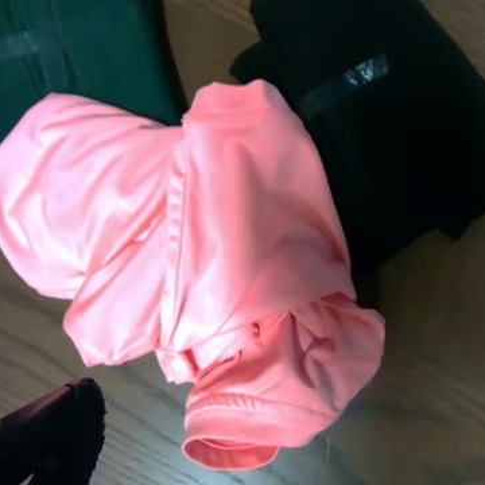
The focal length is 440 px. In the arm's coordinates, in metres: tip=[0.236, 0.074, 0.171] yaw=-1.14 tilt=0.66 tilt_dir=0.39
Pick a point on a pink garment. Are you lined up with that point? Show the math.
Pink garment: pixel (166, 224)
Spot straight below the gripper: (291, 361)
Error right in the image ≈ -0.065 m
Error up in the image ≈ 0.069 m
Image right, in the arm's axes = (cos(yaw), sin(yaw)) = (cos(-1.14), sin(-1.14)) = (0.418, -0.909)
Image up, in the arm's axes = (-sin(yaw), cos(yaw)) = (0.909, 0.418)
Move = error right × image right + error up × image up = -0.065 × (0.418, -0.909) + 0.069 × (0.909, 0.418) = (0.036, 0.088) m
Target = tip + move = (0.236, 0.074) + (0.036, 0.088) = (0.272, 0.162) m
Distance to move = √(0.036² + 0.088²) = 0.095 m
Lined up (within 0.02 m)? 0.095 ≥ 0.02, so no
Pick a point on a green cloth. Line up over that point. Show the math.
Green cloth: pixel (85, 47)
Spot straight below the gripper: (291, 361)
Error right in the image ≈ -0.131 m
Error up in the image ≈ 0.187 m
Image right, in the arm's axes = (cos(yaw), sin(yaw)) = (cos(-1.14), sin(-1.14)) = (0.418, -0.909)
Image up, in the arm's axes = (-sin(yaw), cos(yaw)) = (0.909, 0.418)
Move = error right × image right + error up × image up = -0.131 × (0.418, -0.909) + 0.187 × (0.909, 0.418) = (0.115, 0.197) m
Target = tip + move = (0.236, 0.074) + (0.115, 0.197) = (0.351, 0.271) m
Distance to move = √(0.115² + 0.197²) = 0.228 m
Lined up to begin with (within 0.02 m)? 0.228 ≥ 0.02, so no
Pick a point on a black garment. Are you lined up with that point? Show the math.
Black garment: pixel (423, 140)
Spot straight below the gripper: (291, 361)
Error right in the image ≈ 0.076 m
Error up in the image ≈ 0.127 m
Image right, in the arm's axes = (cos(yaw), sin(yaw)) = (cos(-1.14), sin(-1.14)) = (0.418, -0.909)
Image up, in the arm's axes = (-sin(yaw), cos(yaw)) = (0.909, 0.418)
Move = error right × image right + error up × image up = 0.076 × (0.418, -0.909) + 0.127 × (0.909, 0.418) = (0.147, -0.016) m
Target = tip + move = (0.236, 0.074) + (0.147, -0.016) = (0.383, 0.058) m
Distance to move = √(0.147² + (-0.016)²) = 0.148 m
Lined up (within 0.02 m)? 0.148 ≥ 0.02, so no
